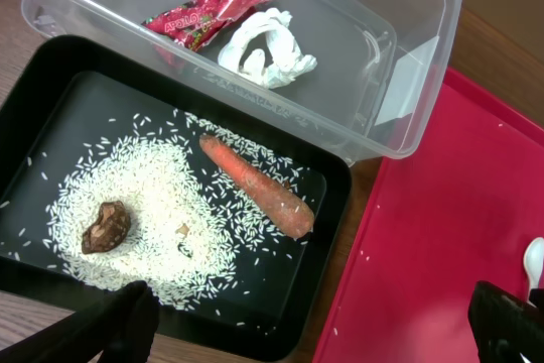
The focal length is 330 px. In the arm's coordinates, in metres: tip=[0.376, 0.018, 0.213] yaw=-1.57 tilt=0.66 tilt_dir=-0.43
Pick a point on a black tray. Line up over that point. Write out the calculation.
Black tray: pixel (84, 86)
Where the gripper would land: (237, 249)
Offset right in the picture ~ -0.136 m
Offset up in the picture ~ 0.139 m
Picture right, in the arm's axes = (cos(yaw), sin(yaw)) = (cos(-1.57), sin(-1.57)) = (0.001, -1.000)
Picture up, in the arm's axes = (-sin(yaw), cos(yaw)) = (1.000, 0.001)
Move = offset right * picture right + offset up * picture up = -0.136 * (0.001, -1.000) + 0.139 * (1.000, 0.001) = (0.139, 0.136) m
Goal = tip + move = (0.376, 0.018) + (0.139, 0.136) = (0.515, 0.154) m
Length of the move = sqrt(0.139**2 + 0.136**2) = 0.194 m
Lined up to begin with (within 0.02 m)? 0.194 >= 0.02, so no
